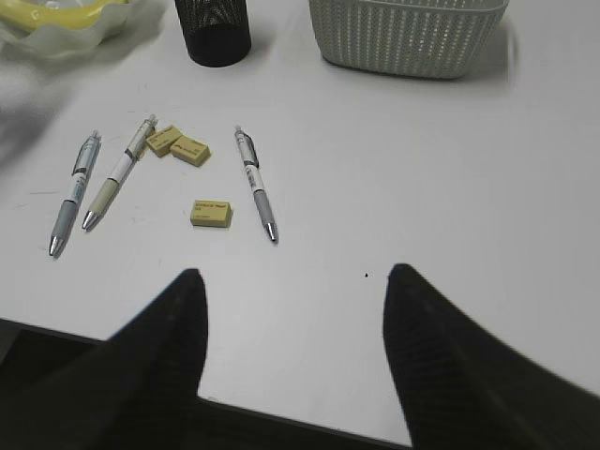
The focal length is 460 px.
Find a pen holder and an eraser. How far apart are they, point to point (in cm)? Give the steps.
Pen holder: at (216, 28), depth ≈ 48.1 cm
Eraser: at (209, 213), depth ≈ 38.2 cm
Offset in the image plane ≈ 19.1 cm
Depth offset = 48.1 − 38.2 = 9.9 cm
Total distance = √(offset in the image plane² + depth offset²) = √(19.1² + 9.9²) = 21.5 cm
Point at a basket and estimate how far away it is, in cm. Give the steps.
Pixel: (415, 37)
Opposite edges: (316, 39), (487, 39)
Size in pixels = 487 − 316 = 171 px
Real size ≈ 16.8 cm
Distance = focal length × real size / size in pixels = 460 × 16.8 / 171 = 45.2 cm
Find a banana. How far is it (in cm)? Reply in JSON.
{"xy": [28, 16], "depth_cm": 47.3}
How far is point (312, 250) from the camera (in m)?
0.37
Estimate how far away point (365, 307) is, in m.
0.34
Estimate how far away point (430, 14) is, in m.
0.42
